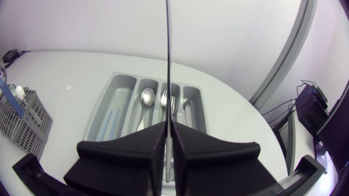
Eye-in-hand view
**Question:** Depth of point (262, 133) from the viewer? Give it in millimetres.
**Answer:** 399 mm

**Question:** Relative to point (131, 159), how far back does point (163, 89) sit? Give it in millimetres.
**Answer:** 355 mm

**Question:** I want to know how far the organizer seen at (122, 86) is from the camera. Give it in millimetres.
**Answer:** 388 mm

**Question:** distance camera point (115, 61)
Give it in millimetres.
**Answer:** 497 mm

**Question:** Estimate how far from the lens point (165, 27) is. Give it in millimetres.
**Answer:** 481 mm

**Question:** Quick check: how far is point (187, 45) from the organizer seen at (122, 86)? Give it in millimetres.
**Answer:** 347 mm

